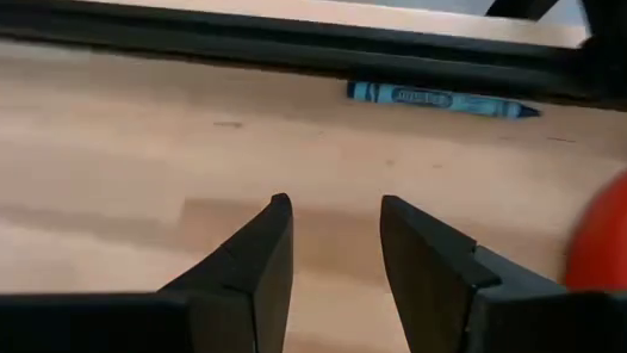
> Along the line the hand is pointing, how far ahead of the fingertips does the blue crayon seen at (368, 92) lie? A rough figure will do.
0.10m.
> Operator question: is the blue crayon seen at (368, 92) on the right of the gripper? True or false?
True.
